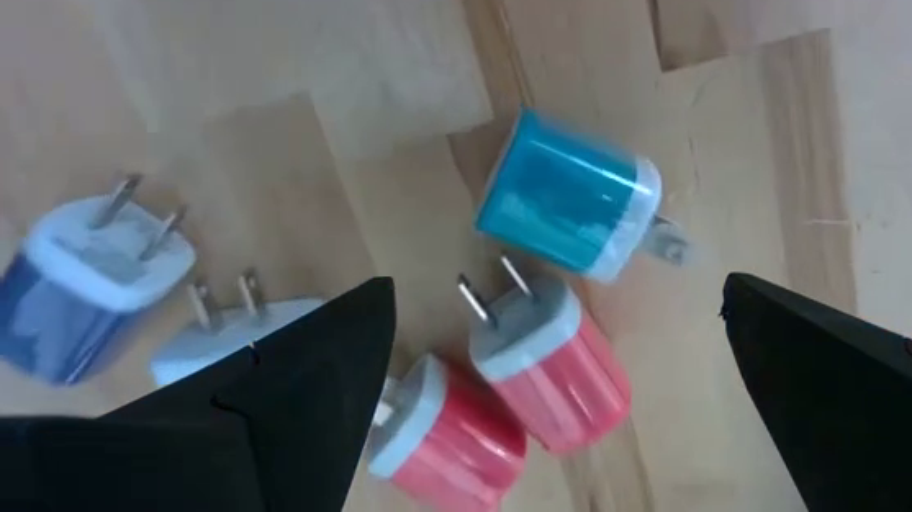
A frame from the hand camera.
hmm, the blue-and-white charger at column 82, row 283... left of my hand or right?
Left, no doubt.

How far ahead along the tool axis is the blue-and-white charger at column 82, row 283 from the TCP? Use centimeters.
Something like 1.4cm.

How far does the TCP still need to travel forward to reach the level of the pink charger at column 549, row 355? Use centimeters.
Estimated 1.3cm.

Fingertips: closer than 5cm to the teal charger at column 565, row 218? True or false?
True.

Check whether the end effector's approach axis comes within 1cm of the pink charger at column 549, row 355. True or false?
False.

